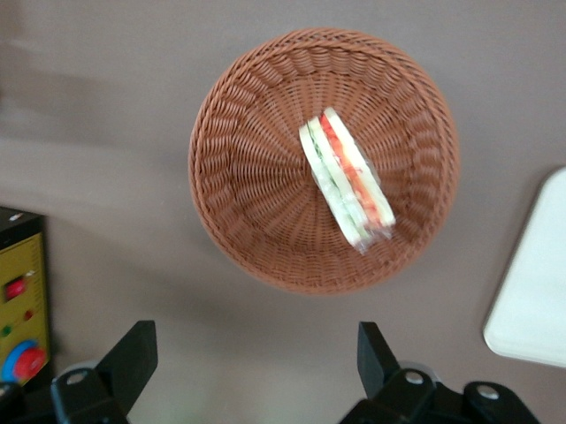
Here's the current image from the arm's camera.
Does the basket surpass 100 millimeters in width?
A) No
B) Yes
B
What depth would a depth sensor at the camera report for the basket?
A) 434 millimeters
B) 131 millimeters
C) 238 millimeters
A
